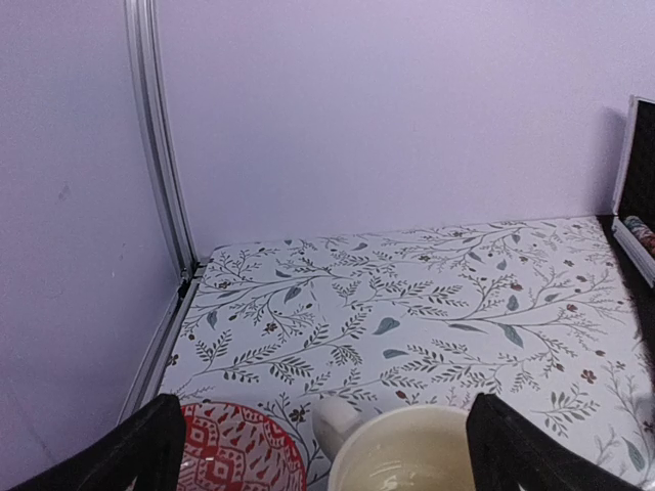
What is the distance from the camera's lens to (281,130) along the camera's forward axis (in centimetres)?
44.5

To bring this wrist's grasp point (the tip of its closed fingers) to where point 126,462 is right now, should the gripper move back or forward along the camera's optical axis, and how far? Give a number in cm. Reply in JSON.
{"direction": "back", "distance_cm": 3.4}

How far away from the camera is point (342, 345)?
0.32 meters

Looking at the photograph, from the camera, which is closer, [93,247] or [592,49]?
[93,247]

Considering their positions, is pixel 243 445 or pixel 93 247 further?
pixel 93 247

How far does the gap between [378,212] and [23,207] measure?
43.9 centimetres

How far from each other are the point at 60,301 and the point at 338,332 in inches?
10.27

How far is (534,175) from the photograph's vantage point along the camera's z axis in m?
0.49

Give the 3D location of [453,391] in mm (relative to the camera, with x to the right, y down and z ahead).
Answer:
(107, 124, 257)

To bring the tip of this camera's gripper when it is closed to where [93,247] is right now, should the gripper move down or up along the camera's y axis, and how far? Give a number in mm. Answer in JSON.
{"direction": "up", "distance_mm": 46}

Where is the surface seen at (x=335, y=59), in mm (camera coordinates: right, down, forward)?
(13, -232, 406)

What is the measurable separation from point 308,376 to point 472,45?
0.46m

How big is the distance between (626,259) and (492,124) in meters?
0.29

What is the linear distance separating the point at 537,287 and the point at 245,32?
0.48m

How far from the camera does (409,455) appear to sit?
161mm

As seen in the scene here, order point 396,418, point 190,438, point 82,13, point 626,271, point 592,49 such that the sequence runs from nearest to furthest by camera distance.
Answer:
point 396,418
point 190,438
point 82,13
point 626,271
point 592,49

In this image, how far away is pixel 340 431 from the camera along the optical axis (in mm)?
164

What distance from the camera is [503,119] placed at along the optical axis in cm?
44.9

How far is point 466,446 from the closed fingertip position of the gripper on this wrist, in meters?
0.11

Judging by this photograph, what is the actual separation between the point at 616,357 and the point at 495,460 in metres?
0.30

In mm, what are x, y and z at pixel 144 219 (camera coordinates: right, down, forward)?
(-230, -28, 406)

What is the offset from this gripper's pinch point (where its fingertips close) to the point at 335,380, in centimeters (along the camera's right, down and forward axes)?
(0.9, 6.7, 18.9)

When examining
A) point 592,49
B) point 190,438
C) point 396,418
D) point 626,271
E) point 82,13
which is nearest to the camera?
point 396,418

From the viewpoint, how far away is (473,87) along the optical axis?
428 millimetres

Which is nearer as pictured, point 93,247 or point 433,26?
point 93,247

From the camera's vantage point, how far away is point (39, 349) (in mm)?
199

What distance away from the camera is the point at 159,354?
1.144 ft
